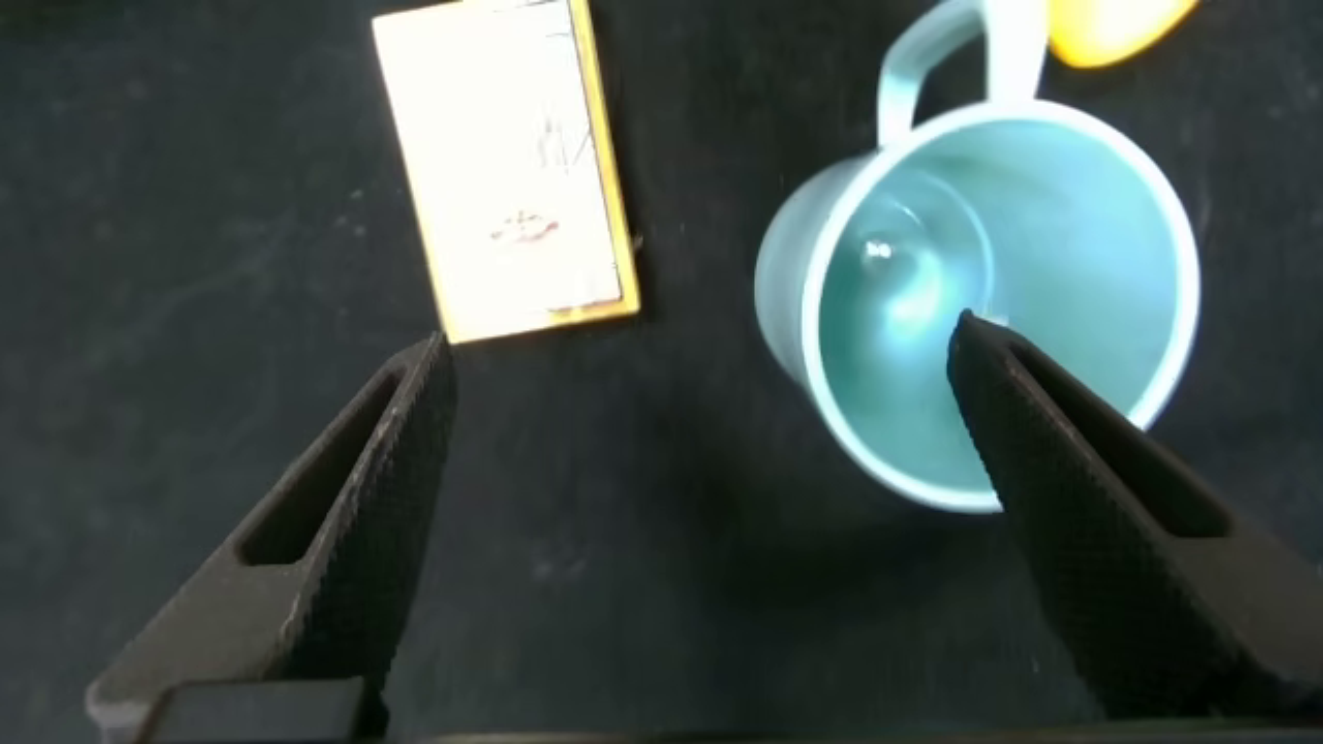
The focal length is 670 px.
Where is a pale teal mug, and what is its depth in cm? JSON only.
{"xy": [1007, 213], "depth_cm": 17.6}
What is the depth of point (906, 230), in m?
0.208
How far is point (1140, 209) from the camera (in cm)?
13.3
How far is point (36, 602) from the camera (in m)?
0.240
